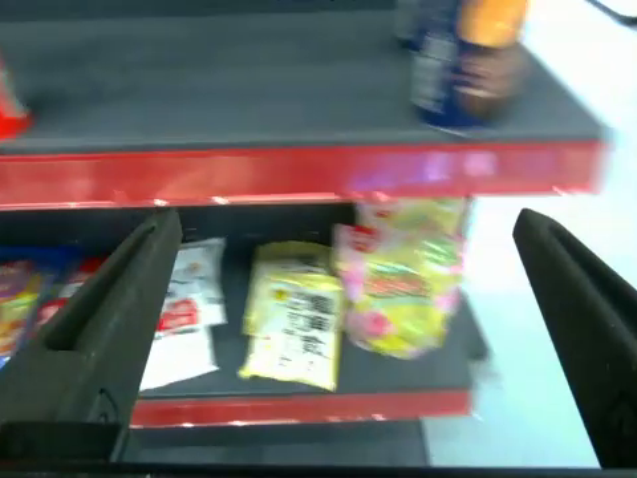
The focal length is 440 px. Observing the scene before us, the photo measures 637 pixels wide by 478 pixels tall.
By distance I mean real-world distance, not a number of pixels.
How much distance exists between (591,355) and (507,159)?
262 mm

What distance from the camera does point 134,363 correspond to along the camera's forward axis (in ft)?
0.297

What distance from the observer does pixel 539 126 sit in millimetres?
325

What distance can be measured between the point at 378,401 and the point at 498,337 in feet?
2.503

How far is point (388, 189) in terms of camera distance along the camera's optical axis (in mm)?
326

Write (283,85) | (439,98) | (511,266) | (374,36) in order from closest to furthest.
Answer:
(439,98)
(283,85)
(374,36)
(511,266)

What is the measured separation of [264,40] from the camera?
18.46 inches

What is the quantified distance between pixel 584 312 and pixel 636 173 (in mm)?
2097

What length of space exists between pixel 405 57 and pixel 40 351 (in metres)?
0.424

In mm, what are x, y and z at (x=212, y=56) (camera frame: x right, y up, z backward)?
(-106, 184, -437)

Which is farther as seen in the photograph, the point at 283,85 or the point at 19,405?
the point at 283,85

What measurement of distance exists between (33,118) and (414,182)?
30.7 centimetres

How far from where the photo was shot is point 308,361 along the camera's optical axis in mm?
638

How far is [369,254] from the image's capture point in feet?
1.908

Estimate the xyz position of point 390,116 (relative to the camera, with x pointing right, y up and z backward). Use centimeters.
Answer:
(5.6, 9.5, -33.9)

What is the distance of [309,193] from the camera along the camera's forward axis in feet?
1.058

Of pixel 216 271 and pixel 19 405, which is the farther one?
pixel 216 271

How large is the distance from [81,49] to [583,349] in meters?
0.531

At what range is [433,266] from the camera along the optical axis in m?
0.569

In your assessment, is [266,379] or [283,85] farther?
[266,379]

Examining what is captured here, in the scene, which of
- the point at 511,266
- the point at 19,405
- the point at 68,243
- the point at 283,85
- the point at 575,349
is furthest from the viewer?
the point at 511,266

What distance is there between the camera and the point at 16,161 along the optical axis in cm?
30.5

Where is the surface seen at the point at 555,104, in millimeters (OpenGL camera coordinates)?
(189, 107, -348)
